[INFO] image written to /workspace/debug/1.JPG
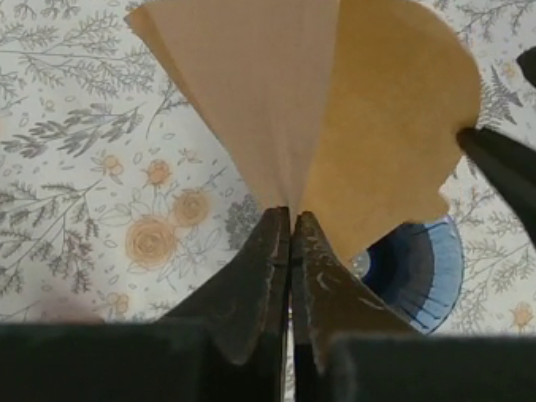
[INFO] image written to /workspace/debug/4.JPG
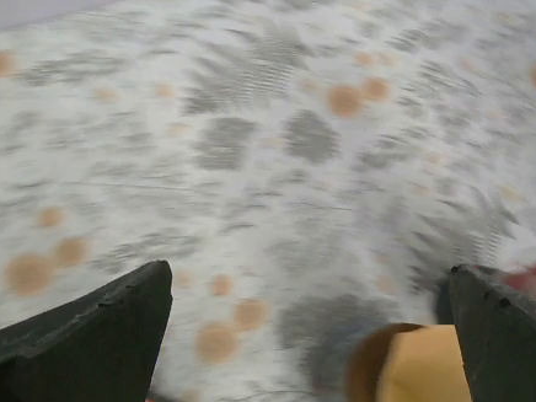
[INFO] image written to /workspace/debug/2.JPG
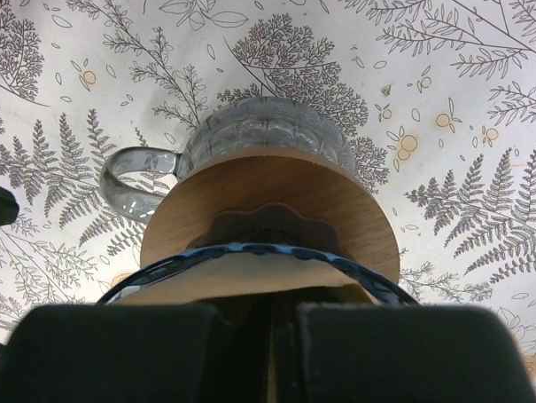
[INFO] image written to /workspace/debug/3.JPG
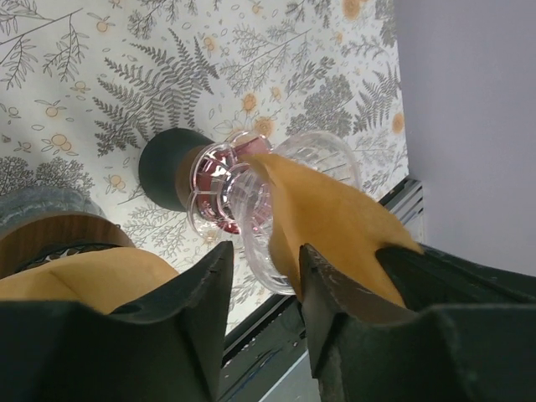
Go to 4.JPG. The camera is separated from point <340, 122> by 20.6 inches.
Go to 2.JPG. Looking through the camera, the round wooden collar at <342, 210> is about 4.8 inches away.
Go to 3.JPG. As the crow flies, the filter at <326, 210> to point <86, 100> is 10.3 inches.
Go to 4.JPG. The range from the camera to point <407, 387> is 11.3 inches.
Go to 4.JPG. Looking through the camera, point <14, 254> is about 18.1 inches away.
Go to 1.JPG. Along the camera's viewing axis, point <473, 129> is 6.3 inches out.
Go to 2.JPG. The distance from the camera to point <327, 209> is 4.8 inches.
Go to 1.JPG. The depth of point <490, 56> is 22.1 inches.
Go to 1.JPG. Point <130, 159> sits 19.9 inches from the camera.
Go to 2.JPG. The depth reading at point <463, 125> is 8.4 inches.
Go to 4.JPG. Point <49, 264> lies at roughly 18.2 inches from the camera.
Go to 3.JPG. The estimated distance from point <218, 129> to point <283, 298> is 11.7 inches.
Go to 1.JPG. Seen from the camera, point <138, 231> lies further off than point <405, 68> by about 13.9 inches.
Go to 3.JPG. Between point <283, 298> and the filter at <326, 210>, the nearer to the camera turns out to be the filter at <326, 210>.
